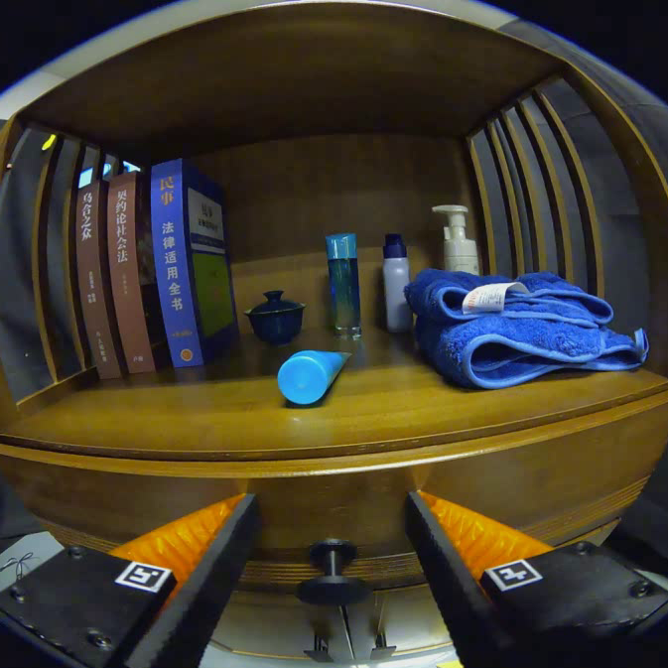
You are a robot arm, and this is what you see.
**Is the blue tube near column 310, row 368 small enough across to fit a 1 centimeter opening?**
No

**what is distance of the blue tube near column 310, row 368 to the camera**
19.0 centimeters

**I need to know which is nearer the camera, the blue book or the blue towel near column 557, row 301.**
The blue towel

